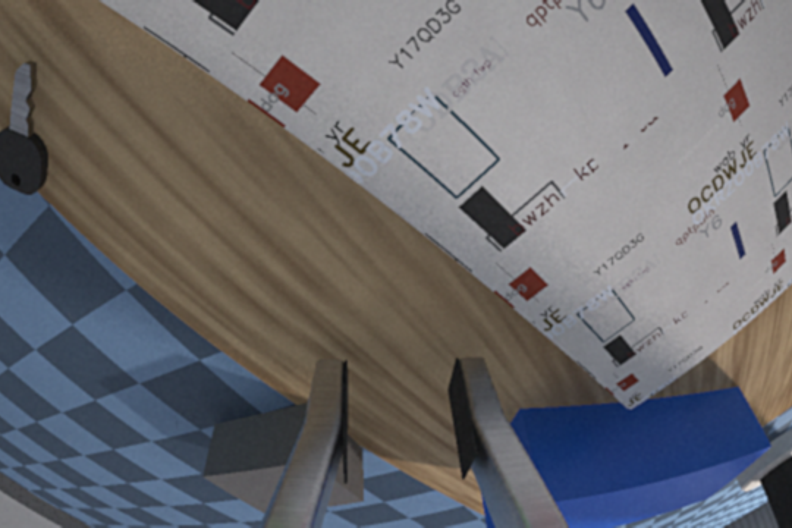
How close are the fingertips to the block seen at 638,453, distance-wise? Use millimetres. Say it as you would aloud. one hundred eleven millimetres
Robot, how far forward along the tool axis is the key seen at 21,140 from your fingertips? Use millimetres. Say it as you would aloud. seven millimetres
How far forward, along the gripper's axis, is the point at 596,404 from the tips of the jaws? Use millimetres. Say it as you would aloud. nine millimetres
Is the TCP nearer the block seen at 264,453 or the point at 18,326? the block seen at 264,453
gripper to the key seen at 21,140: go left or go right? left
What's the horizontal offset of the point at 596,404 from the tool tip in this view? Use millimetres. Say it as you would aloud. eighty-nine millimetres to the right
